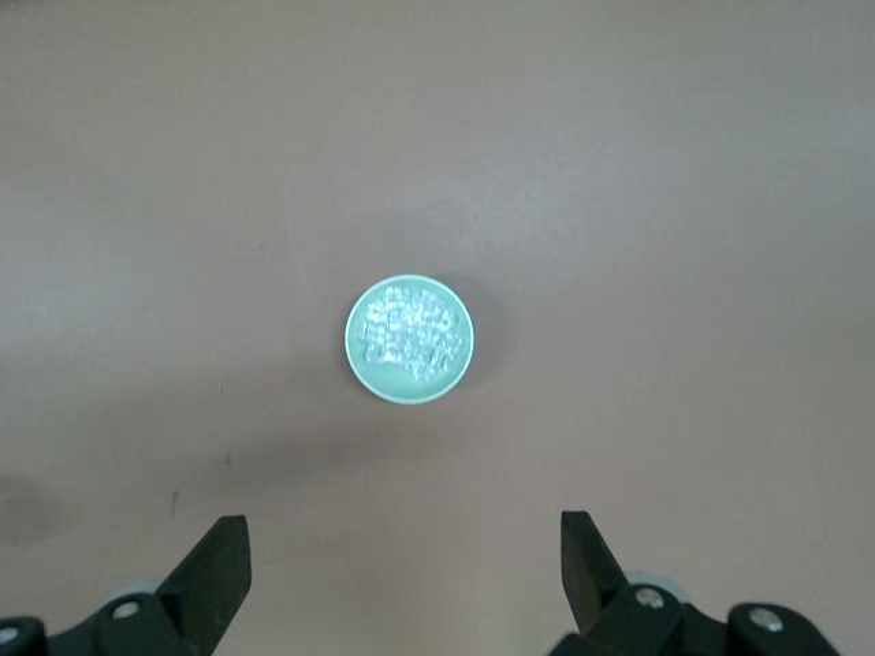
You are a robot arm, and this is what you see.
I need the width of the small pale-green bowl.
The small pale-green bowl: about 13.7 cm.
